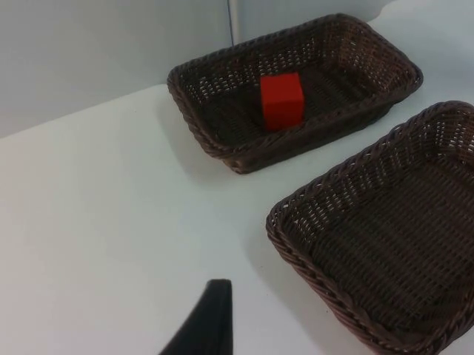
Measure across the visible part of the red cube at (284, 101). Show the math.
Actual size ≈ 5.0 cm
Edge pixels: (262, 104), (303, 99)
Apparent size = √((303 − 262)² + (104 − 99)²) = 41 px
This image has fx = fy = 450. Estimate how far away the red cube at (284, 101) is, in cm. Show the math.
Distance from the camera = focal length × actual size / apparent size = 450 × 5.0 / 41 = 54.9 cm
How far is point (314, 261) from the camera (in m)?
0.47
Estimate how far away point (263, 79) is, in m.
0.58
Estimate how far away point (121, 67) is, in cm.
66.0
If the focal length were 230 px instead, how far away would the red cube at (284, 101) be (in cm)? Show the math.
Distance from the camera = focal length × actual size / apparent size = 230 × 5.0 / 41 = 28.0 cm
